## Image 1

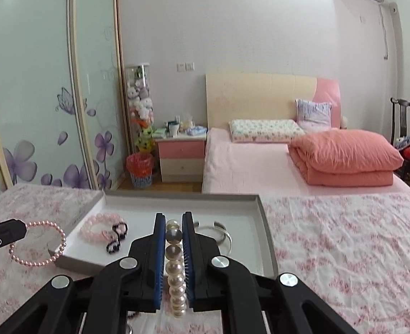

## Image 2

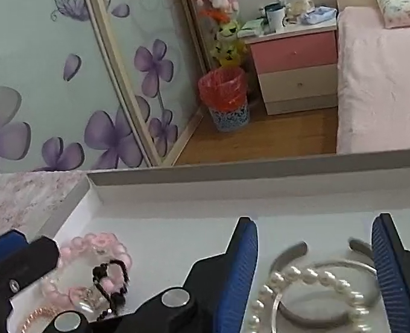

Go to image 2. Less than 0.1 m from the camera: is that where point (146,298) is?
No.
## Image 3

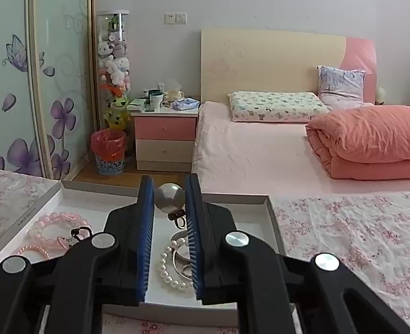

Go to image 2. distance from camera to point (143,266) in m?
0.27
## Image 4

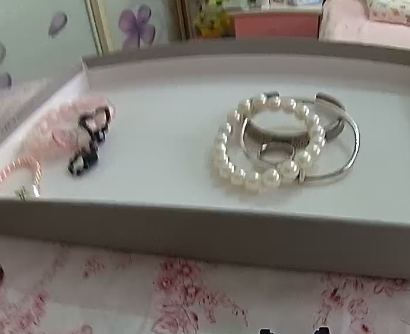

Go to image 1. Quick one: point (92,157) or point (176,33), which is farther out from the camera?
point (176,33)
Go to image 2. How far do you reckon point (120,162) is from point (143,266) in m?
1.35
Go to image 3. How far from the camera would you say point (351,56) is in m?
2.03
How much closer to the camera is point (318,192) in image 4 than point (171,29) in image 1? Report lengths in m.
1.76
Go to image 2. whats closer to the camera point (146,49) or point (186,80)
point (146,49)
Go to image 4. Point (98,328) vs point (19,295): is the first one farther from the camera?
No.
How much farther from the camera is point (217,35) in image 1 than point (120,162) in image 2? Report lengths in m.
0.37
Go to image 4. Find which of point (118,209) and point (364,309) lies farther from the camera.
point (118,209)
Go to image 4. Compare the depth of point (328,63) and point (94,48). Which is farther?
point (94,48)
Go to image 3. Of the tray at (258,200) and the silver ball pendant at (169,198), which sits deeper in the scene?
tray
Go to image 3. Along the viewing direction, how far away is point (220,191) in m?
1.10
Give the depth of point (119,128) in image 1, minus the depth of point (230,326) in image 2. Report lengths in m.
2.06
